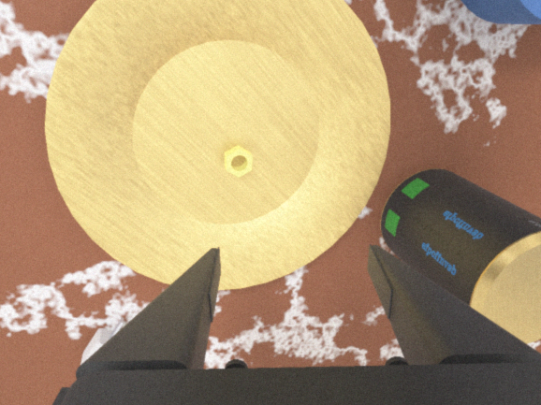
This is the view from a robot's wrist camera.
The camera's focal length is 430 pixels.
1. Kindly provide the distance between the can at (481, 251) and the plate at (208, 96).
Estimated: 17.5 cm.
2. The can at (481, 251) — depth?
Roughly 22.7 cm.
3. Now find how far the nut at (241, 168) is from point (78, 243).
11.5 cm
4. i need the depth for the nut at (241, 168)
Approximately 27.0 cm.
